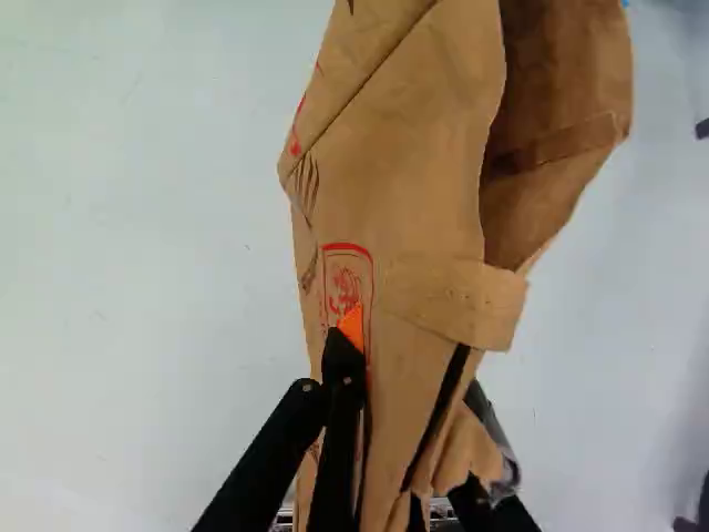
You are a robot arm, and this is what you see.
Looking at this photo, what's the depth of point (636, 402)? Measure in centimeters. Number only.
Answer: 71.5
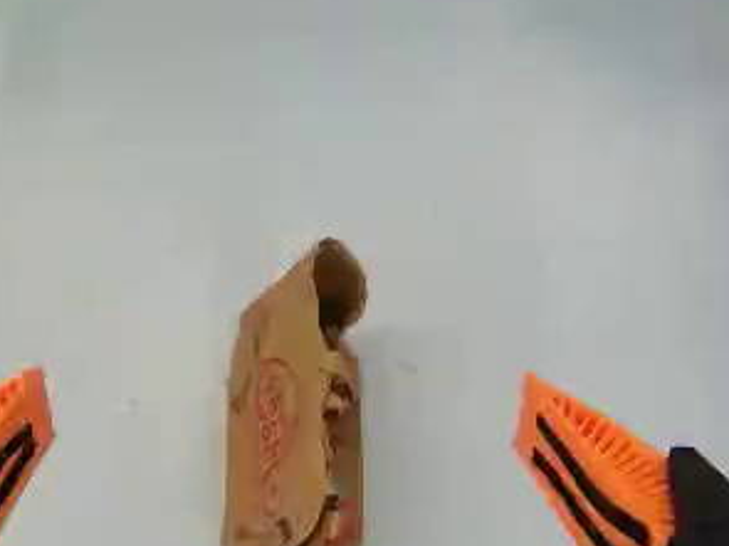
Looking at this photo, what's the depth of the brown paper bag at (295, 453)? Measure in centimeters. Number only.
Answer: 61.3
